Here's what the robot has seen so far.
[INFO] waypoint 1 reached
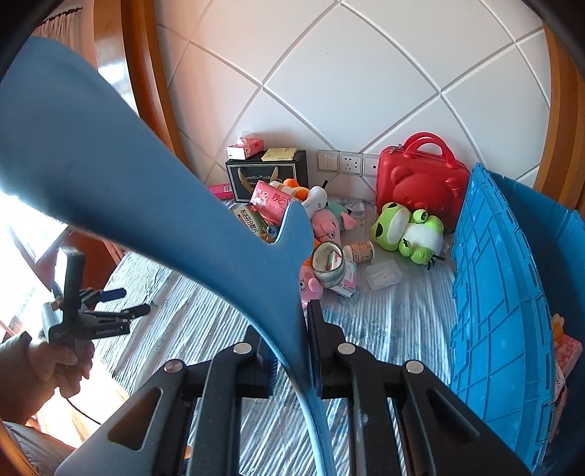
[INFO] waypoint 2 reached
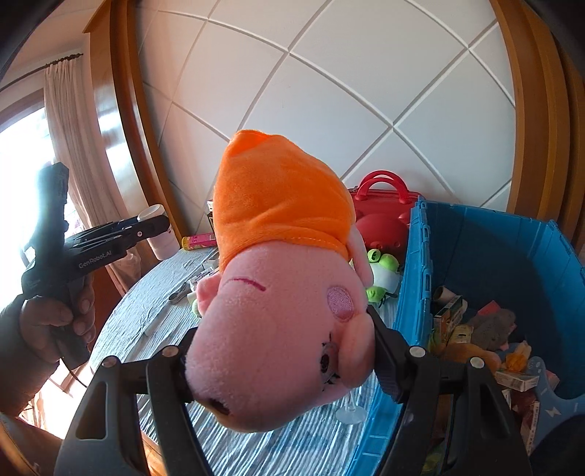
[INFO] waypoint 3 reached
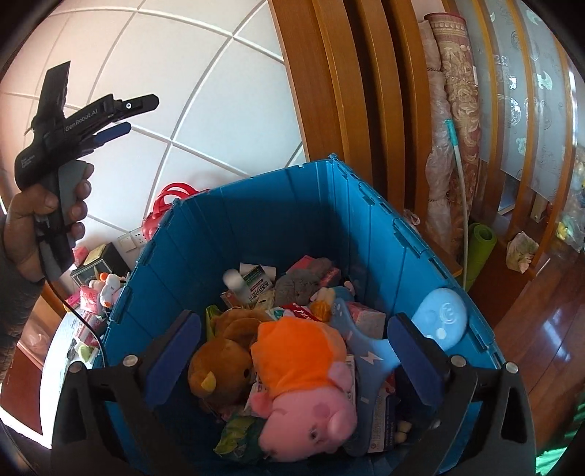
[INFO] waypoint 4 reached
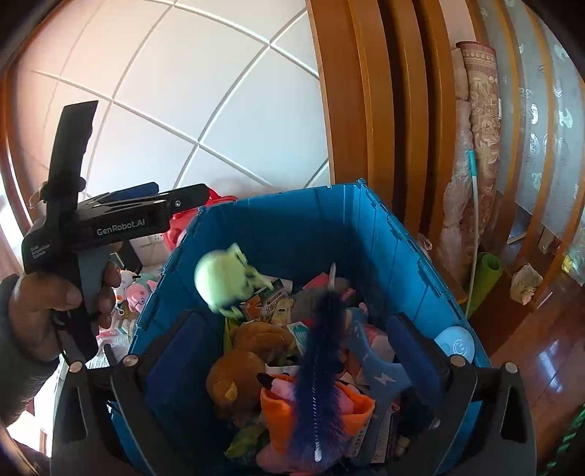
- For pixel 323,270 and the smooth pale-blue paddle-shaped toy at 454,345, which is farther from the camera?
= pixel 323,270
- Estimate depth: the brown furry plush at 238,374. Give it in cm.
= 28.6
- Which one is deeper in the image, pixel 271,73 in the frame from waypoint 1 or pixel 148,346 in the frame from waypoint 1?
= pixel 271,73 in the frame from waypoint 1
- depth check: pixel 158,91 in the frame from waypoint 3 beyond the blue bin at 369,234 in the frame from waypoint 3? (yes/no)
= yes
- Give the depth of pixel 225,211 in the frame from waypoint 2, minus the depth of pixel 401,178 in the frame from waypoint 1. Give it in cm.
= -44.6
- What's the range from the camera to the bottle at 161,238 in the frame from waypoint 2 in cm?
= 22.2
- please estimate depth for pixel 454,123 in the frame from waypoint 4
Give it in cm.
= 56.9
